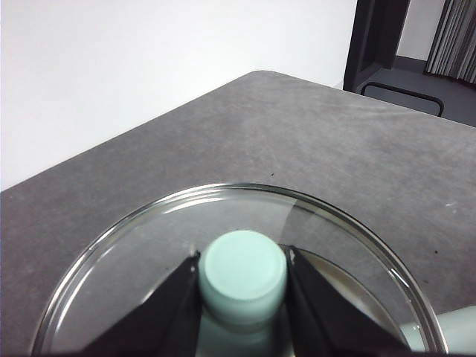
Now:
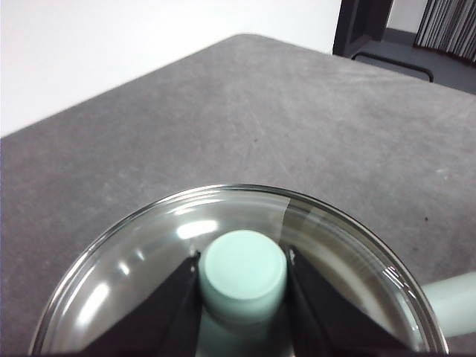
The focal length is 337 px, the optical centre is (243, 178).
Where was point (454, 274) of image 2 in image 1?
[462, 306]
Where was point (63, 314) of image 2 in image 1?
moved
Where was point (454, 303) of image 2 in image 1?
[455, 334]
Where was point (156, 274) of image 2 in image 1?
hidden
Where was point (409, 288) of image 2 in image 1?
moved
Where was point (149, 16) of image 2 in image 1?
[174, 60]
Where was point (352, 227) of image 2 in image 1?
moved
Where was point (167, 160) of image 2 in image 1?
hidden
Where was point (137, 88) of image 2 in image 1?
[163, 125]
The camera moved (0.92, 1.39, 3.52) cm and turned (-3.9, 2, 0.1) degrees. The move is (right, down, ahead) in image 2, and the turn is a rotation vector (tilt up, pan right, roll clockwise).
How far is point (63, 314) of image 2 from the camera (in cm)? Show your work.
Same point in image 1: it moved, so can't triangulate
Depth by eye: about 14.2 cm
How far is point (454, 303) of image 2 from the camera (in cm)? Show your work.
Same point in image 1: (455, 334)
Lens distortion: small
With the camera's turn undone = (455, 334) rotated by (3.9, -2, -0.1) degrees = (434, 304)
Disparity in x = 434 - 454 = -20 px
Pixels from centre = 434 - 243 = 191 px
Depth = (focal length * move right - pixels from centre * move ahead) / disparity = (337 * 0.92 - 191 * 3.52) / (-20) = (310.04 - 672.32) / (-20) = -362.28 / (-20) = 18.1 cm
